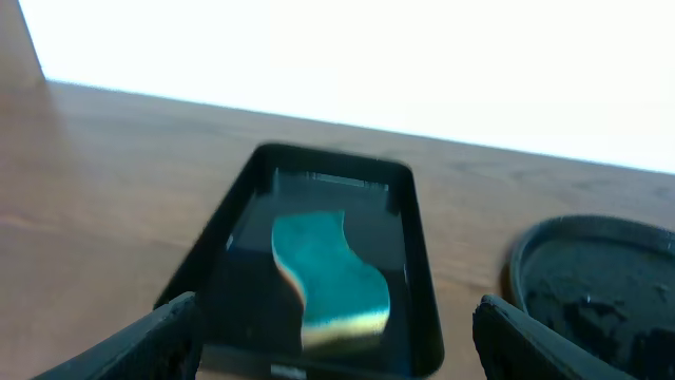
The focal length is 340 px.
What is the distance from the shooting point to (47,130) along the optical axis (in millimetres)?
454

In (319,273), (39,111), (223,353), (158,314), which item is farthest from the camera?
(39,111)

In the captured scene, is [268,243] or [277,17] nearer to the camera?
[268,243]

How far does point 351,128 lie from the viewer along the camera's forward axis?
1.928 feet

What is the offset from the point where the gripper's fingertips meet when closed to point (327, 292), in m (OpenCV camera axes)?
(-0.009, 0.043, 0.160)

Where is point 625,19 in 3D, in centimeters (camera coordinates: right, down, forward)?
(42.0, -25.1, 49.9)

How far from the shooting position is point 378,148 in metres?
0.538

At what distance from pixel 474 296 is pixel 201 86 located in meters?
0.518

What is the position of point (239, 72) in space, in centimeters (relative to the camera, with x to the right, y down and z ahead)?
(-16.4, -19.3, 55.8)

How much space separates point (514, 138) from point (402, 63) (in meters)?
0.244

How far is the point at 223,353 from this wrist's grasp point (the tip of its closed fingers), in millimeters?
137

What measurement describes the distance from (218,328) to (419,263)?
16.9 centimetres

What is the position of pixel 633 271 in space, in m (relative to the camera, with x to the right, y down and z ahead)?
(0.315, 0.087, 0.364)

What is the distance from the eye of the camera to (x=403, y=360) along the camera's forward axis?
0.813 feet

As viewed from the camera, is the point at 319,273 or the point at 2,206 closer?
the point at 319,273

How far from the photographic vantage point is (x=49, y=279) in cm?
26.7

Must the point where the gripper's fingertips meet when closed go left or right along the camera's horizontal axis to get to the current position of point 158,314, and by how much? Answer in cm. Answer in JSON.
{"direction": "left", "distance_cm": 4.0}

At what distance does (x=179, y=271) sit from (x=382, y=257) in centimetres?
18.1

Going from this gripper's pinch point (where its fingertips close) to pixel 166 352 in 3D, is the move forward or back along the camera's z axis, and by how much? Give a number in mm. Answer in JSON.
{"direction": "back", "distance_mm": 18}

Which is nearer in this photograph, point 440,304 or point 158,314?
point 158,314

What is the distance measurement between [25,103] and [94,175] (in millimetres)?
254

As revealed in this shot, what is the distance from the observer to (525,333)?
7.3 centimetres

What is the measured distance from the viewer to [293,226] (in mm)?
306

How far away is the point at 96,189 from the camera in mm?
366

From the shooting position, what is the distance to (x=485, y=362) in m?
0.090

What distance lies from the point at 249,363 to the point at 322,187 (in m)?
0.244

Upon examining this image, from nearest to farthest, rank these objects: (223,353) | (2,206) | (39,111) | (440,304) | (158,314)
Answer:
(158,314), (223,353), (440,304), (2,206), (39,111)
